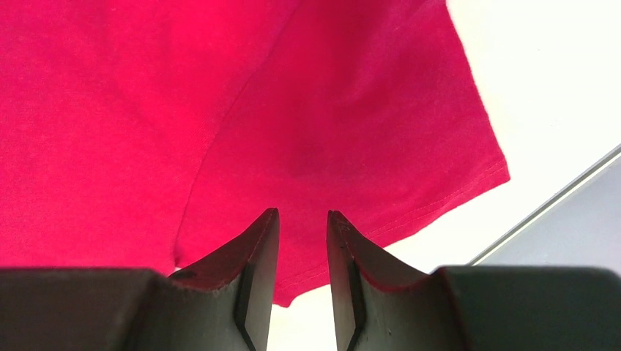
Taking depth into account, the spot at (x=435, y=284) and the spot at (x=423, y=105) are 14.0 cm apart.
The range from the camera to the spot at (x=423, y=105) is 15.8 cm.
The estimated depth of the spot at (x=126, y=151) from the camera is 14.3 cm.
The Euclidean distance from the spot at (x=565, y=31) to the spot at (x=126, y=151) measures 21.1 cm.
